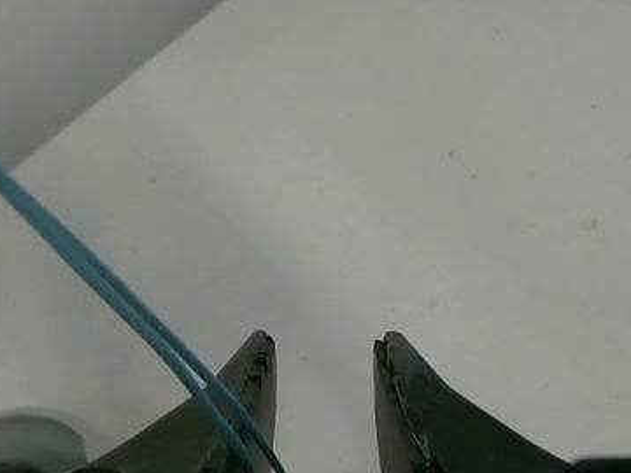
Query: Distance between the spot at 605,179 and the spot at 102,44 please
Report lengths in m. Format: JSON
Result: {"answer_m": 0.574}
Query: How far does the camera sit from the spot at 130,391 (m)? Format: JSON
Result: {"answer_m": 0.386}
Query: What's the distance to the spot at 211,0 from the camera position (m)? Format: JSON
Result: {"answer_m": 0.773}
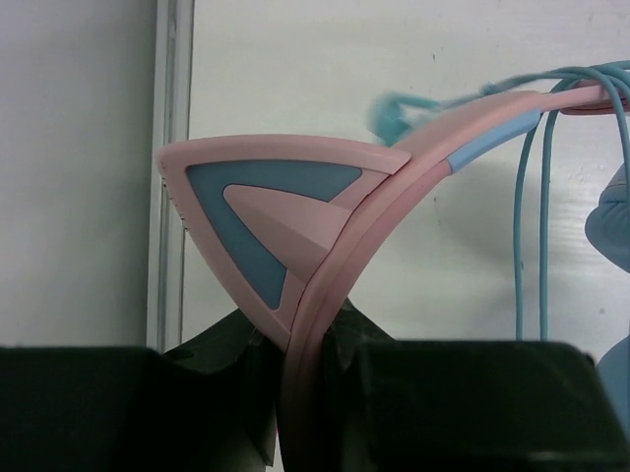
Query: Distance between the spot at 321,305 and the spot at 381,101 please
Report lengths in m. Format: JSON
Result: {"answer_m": 0.208}
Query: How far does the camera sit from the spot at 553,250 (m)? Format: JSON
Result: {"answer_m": 0.242}
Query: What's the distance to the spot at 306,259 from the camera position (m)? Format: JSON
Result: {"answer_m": 0.085}
